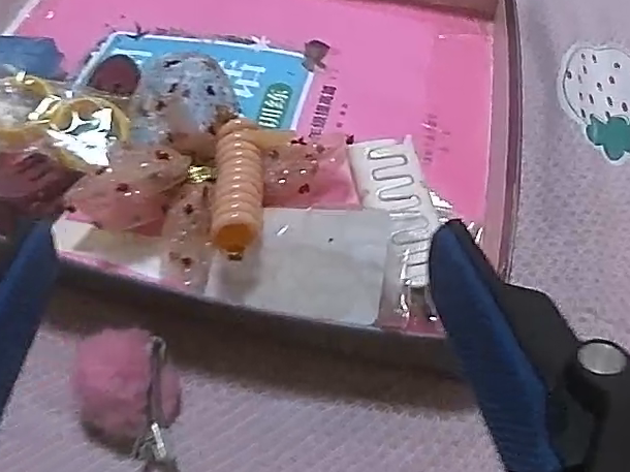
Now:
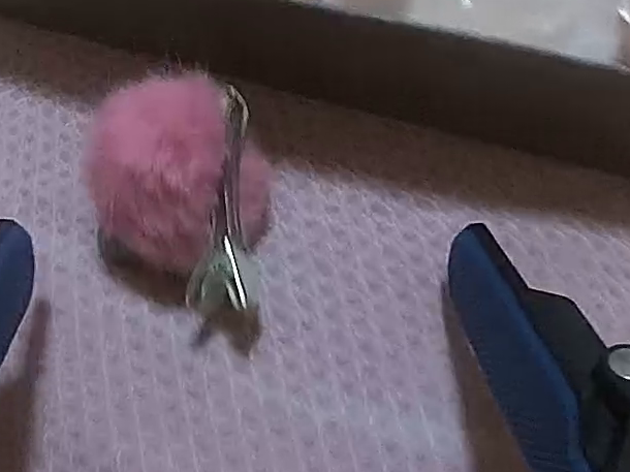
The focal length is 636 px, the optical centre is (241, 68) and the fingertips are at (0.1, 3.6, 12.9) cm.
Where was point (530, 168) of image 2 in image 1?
[345, 371]
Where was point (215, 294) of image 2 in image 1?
[148, 451]
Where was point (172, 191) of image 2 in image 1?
[121, 400]
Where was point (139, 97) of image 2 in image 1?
[99, 346]
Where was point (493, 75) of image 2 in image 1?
[306, 331]
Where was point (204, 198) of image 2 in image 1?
[140, 402]
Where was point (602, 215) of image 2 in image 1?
[391, 399]
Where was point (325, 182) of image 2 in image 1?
[215, 383]
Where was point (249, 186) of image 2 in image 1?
[167, 389]
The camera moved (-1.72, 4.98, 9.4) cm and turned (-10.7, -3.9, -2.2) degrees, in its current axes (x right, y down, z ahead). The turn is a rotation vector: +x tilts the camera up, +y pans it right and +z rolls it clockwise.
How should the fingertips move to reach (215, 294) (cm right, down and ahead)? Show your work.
Same point in image 1: (148, 451)
Lens distortion: too large to triangulate
Depth ≈ 11.3 cm
Right of the camera ≈ -0.5 cm
Down from the camera ≈ 4.2 cm
From the fingertips = (right, down, depth) − fingertips = (-0.5, 4.2, 11.3) − (0.1, 3.6, 12.9) = (-0.6, 0.6, -1.6) cm
Between the fingers? yes
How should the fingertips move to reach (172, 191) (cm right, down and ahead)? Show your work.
Same point in image 1: (121, 400)
Lens distortion: too large to triangulate
Depth ≈ 11.5 cm
Right of the camera = (x − centre x) × depth / focal length = (172 − 241) × 11.5 / 636 = -1.2 cm
Down from the camera = (y − centre y) × depth / focal length = (191 − 68) × 11.5 / 636 = 2.2 cm
From the fingertips = (right, down, depth) − fingertips = (-1.2, 2.2, 11.5) − (0.1, 3.6, 12.9) = (-1.3, -1.4, -1.4) cm
Between the fingers? maybe
